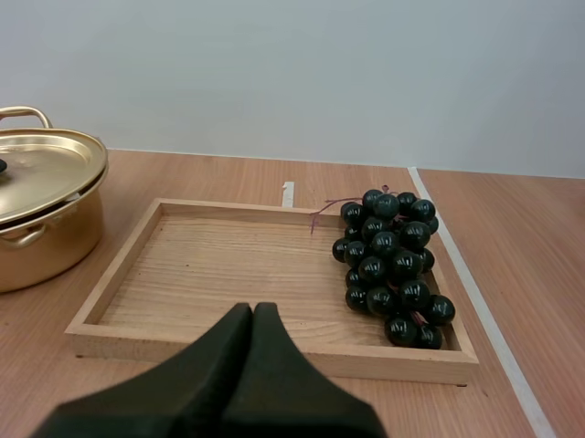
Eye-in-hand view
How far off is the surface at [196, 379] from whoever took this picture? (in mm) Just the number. 65
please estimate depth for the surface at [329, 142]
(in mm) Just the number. 469
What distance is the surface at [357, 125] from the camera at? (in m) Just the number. 0.454
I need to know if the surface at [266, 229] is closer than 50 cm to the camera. Yes.
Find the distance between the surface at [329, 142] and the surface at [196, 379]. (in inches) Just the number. 17.0
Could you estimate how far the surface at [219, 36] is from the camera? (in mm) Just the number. 395
